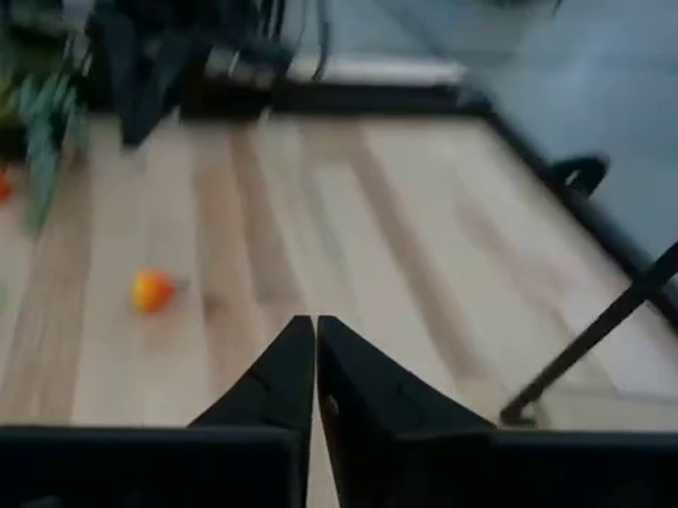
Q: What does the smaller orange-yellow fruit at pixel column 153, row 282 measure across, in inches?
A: about 1.2 inches
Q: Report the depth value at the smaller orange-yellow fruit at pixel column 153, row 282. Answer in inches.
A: about 13.4 inches
